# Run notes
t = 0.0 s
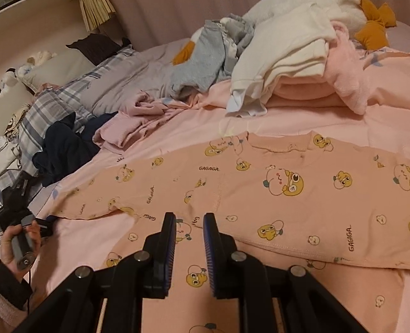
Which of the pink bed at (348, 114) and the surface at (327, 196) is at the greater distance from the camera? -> the pink bed at (348, 114)
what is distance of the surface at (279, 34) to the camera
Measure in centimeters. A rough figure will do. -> roughly 27 cm
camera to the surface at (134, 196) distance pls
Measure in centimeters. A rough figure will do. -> roughly 31 cm
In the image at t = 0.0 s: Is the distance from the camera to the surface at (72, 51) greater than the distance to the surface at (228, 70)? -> yes
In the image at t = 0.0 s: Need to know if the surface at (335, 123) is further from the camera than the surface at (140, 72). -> no
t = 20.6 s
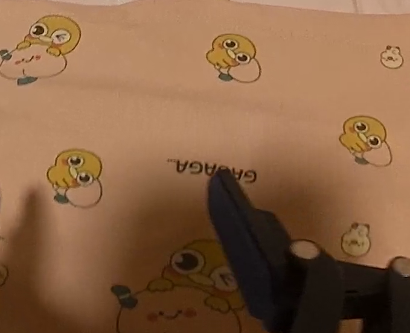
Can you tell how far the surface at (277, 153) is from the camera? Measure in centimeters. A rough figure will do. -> roughly 14 cm
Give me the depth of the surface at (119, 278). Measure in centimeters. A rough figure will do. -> roughly 12 cm
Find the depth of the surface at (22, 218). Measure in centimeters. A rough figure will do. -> roughly 13 cm
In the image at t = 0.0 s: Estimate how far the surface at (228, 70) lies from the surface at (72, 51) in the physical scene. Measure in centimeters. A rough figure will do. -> roughly 116 cm
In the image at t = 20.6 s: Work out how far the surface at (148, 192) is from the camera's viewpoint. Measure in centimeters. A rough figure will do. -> roughly 14 cm
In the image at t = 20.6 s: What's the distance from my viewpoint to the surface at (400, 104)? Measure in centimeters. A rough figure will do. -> roughly 15 cm
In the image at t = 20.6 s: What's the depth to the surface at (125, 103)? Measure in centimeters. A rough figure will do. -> roughly 16 cm
